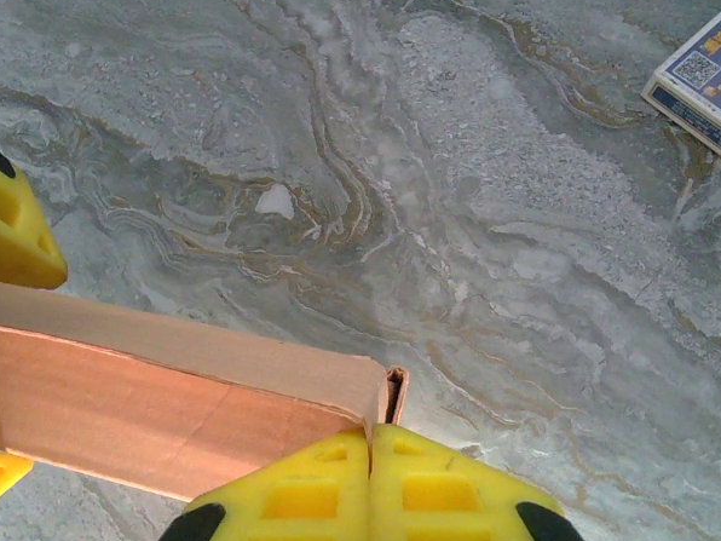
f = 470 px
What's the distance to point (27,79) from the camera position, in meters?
~0.300 m.
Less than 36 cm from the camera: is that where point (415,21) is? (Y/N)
Y.
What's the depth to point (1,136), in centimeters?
~29.3 cm.
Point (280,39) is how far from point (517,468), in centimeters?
~25.3 cm.
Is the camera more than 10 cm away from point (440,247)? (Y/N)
Y.
